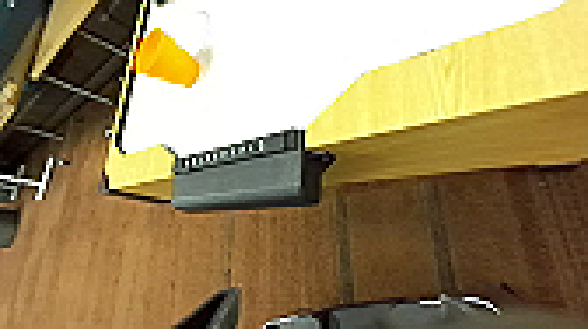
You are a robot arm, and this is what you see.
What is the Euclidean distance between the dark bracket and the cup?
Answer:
23.2 cm
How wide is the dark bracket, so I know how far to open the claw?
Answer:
7.1 cm
